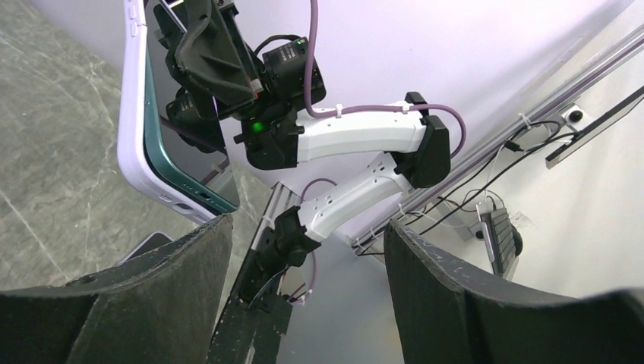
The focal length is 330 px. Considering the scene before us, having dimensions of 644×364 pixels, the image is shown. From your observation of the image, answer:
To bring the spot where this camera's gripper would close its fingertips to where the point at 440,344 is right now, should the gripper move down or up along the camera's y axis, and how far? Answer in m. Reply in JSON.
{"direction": "down", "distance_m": 0.021}

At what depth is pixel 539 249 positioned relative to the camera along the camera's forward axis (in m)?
1.150

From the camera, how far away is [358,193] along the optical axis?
0.534m

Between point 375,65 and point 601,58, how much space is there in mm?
463

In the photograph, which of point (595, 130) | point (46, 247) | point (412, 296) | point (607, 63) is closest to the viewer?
point (412, 296)

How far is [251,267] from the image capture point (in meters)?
0.626

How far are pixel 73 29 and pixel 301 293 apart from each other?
2.545 feet

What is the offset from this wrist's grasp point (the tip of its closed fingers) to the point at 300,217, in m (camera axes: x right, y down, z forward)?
(-0.031, 0.041, 0.429)

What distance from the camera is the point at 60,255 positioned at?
427mm

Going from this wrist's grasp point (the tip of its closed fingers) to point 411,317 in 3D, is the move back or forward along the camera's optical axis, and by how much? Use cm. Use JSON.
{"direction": "back", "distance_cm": 4.8}

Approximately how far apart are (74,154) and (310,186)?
1.740 ft

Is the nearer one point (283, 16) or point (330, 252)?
point (283, 16)

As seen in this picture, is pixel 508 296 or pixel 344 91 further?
pixel 344 91

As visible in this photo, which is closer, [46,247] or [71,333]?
[71,333]

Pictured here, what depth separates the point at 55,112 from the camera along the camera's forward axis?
561 millimetres

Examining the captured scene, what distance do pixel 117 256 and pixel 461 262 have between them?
51.9cm

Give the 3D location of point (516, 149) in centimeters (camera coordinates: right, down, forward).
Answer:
(38.2, -6.9, 63.6)

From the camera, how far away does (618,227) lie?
1.094 m

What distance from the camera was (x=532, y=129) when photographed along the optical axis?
72.5 cm

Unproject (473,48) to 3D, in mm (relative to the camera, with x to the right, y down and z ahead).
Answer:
(340, -304, 726)

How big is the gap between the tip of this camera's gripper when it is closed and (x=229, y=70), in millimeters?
163

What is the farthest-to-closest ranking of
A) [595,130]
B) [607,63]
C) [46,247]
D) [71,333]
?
1. [607,63]
2. [595,130]
3. [46,247]
4. [71,333]

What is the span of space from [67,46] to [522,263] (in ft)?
4.858

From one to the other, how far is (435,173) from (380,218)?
447 mm

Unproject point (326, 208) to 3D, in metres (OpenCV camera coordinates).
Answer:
(0.010, 0.041, 0.555)

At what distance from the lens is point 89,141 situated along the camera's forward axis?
0.572m

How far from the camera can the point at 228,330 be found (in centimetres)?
52.2
